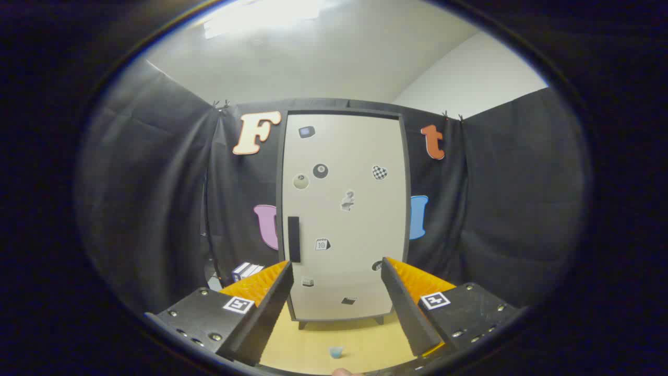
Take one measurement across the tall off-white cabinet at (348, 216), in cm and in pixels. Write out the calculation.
True size ≈ 35.6 cm
Edges: (282, 216), (407, 216)
Apparent size = 407 - 282 = 125 px
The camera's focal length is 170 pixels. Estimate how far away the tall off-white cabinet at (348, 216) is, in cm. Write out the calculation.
Depth = focal length · true size / apparent size = 170 · 35.6 / 125 = 48.4 cm
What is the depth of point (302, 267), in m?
0.45
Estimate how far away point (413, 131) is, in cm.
95.4
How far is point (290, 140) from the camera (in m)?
0.46
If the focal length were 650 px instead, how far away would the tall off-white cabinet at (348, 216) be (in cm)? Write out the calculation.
Depth = focal length · true size / apparent size = 650 · 35.6 / 125 = 185.1 cm
